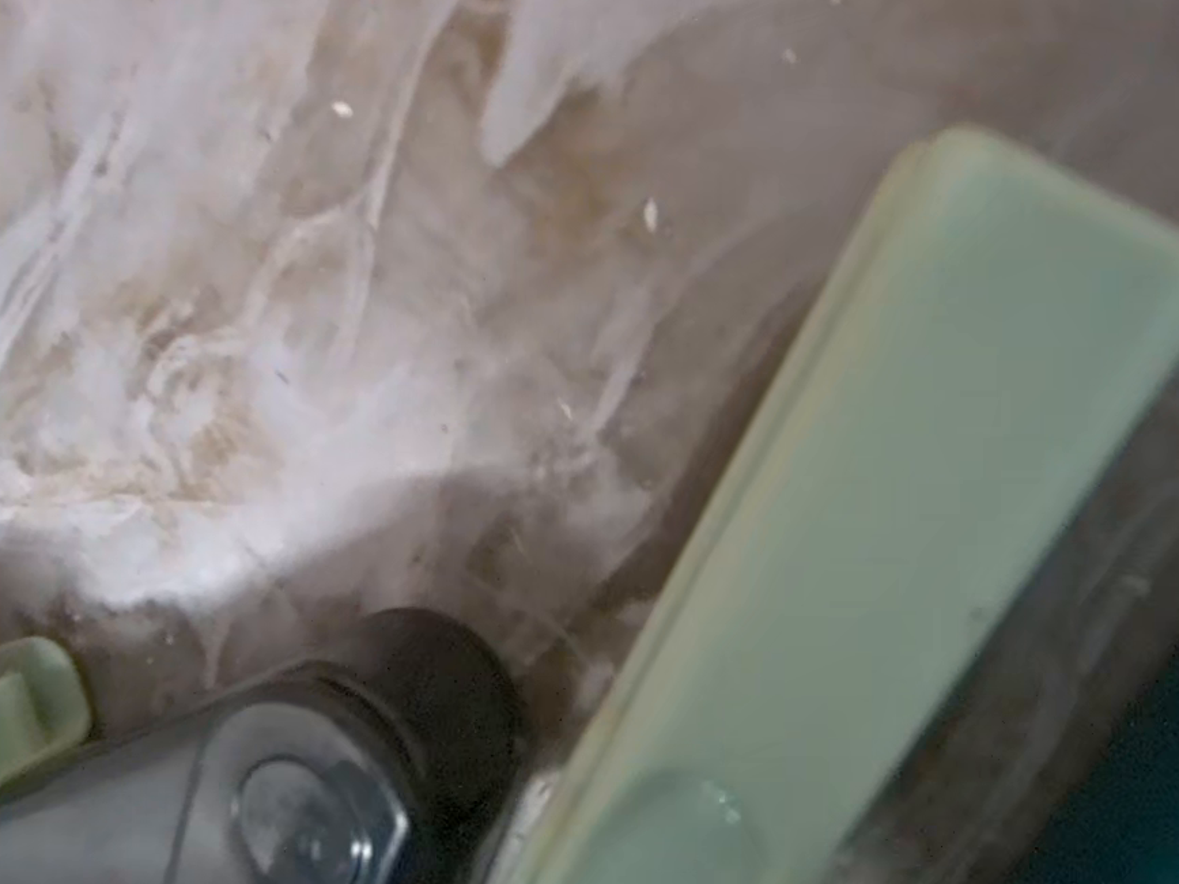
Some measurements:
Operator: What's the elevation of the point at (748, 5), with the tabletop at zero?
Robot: 0.0 centimeters
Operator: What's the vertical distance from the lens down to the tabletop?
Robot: 10.3 centimeters
